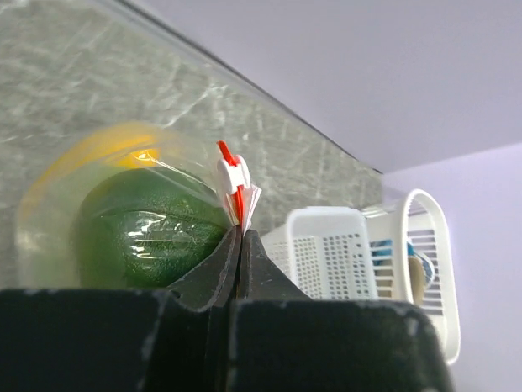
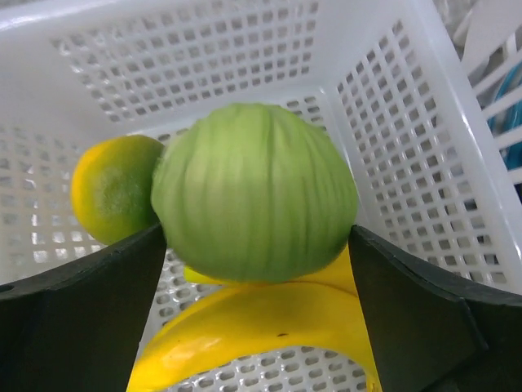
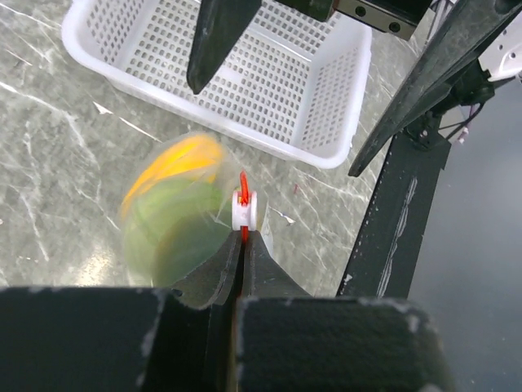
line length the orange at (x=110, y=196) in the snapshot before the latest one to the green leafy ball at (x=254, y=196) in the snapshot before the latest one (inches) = 3.5
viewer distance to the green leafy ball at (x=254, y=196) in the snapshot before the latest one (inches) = 4.7
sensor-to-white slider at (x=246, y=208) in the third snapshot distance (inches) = 5.4
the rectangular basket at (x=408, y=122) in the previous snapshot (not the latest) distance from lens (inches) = 8.3
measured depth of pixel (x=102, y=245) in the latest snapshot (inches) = 15.1
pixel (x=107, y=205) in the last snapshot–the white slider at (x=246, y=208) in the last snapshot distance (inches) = 12.5
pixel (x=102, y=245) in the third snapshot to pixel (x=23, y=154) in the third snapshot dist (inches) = 5.5
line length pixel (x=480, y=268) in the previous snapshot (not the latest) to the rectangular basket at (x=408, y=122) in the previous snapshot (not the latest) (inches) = 3.9
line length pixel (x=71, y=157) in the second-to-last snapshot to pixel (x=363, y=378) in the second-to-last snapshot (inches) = 10.4
